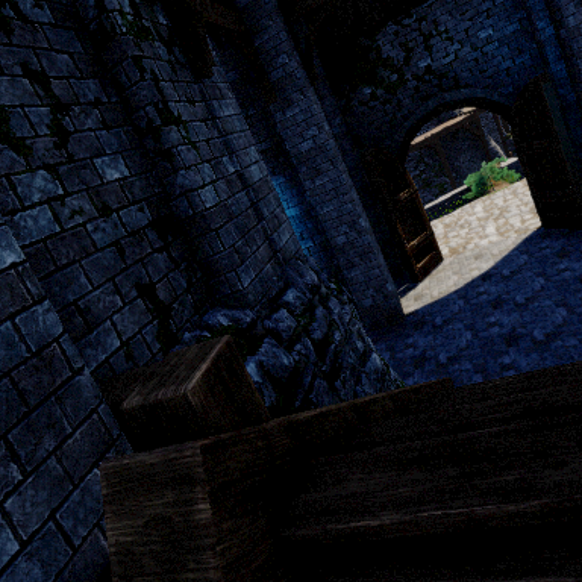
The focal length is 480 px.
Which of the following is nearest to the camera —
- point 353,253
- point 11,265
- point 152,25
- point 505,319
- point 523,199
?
point 11,265

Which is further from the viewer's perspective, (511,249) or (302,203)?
(511,249)

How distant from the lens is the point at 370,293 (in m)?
10.6

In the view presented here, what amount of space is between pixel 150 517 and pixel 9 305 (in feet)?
3.70

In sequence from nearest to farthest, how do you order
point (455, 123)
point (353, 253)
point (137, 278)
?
point (137, 278), point (353, 253), point (455, 123)

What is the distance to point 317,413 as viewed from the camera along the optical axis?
221 cm

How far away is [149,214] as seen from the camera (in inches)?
142

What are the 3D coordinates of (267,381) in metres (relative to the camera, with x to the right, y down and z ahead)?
(-0.18, 0.62, 3.45)

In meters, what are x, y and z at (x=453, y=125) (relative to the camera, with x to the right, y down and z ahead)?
(10.31, -10.77, 31.75)

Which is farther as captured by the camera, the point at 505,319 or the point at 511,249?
the point at 511,249

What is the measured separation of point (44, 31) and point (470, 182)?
18854mm

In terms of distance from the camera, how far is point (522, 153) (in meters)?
11.7

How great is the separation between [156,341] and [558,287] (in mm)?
8451

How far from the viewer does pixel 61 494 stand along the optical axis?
192 centimetres

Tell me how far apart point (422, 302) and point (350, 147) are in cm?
425

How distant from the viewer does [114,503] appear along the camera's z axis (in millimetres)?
1420

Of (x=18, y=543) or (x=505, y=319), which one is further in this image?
(x=505, y=319)

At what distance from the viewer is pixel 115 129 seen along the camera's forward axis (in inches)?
139

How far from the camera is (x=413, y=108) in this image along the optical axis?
39.6 feet

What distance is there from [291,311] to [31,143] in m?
2.59

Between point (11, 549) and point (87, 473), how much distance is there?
422mm

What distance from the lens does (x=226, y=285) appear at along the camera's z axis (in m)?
4.10

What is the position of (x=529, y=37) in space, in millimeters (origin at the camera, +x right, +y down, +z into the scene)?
(5248, -5682, 11050)
